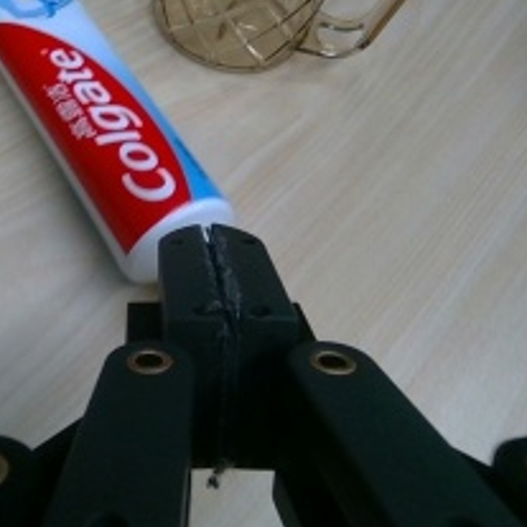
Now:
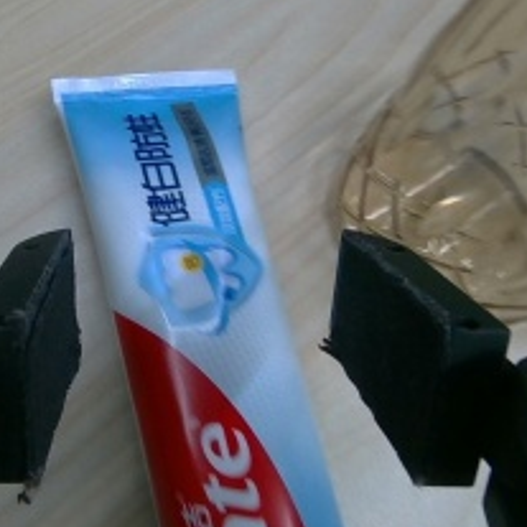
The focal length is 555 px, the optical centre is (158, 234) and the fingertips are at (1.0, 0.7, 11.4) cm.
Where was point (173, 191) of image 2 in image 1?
out of view
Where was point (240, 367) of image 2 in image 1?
[66, 29]
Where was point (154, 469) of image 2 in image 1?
[19, 86]
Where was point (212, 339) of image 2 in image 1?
[46, 20]
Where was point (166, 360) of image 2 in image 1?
[17, 31]
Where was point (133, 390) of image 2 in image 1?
[1, 58]
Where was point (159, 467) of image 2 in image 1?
[22, 80]
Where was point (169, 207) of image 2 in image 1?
out of view
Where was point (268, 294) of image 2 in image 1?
[82, 10]
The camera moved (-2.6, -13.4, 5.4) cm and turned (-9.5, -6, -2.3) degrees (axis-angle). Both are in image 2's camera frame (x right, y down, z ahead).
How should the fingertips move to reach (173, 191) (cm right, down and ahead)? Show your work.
In image 1: out of view, so can't triangulate
Estimated depth: about 14.8 cm
Right of the camera = (x - centre x) * depth / focal length = (173 - 158) * 14.8 / 555 = 0.4 cm
Down from the camera = (y - centre y) * depth / focal length = (191 - 234) * 14.8 / 555 = -1.1 cm
Offset = (right, down, depth) - fingertips = (0.4, -1.1, 14.8) - (1.0, 0.7, 11.4) = (-0.6, -1.8, 3.4) cm
If I closed now, would that point be between the fingertips? no
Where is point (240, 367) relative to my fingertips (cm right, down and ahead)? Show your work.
In image 1: (66, 29)
Lens distortion: small
Corrected for the turn = (66, 29) rotated by (9.5, 6, 2.3) degrees = (131, -83)
Disparity in y = -83 - 367 = -450 px
Pixels from centre = -83 - 234 = -317 px
Depth = (focal length * move down - pixels from centre * move ahead) / disparity = (555 * (-13.4) - (-317) * 5.4) / (-450) = (-7437 - (-1711.8)) / (-450) = -5725.2 / (-450) = 12.7 cm
Right of the camera = (x - centre x) * depth / focal length = (240 - 158) * 12.7 / 555 = 1.9 cm
Down from the camera = (y - centre y) * depth / focal length = (367 - 234) * 12.7 / 555 = 3.0 cm
Offset = (right, down, depth) - fingertips = (1.9, 3.0, 12.7) - (1.0, 0.7, 11.4) = (0.9, 2.3, 1.3) cm
If I closed now, would that point be between the fingertips? no
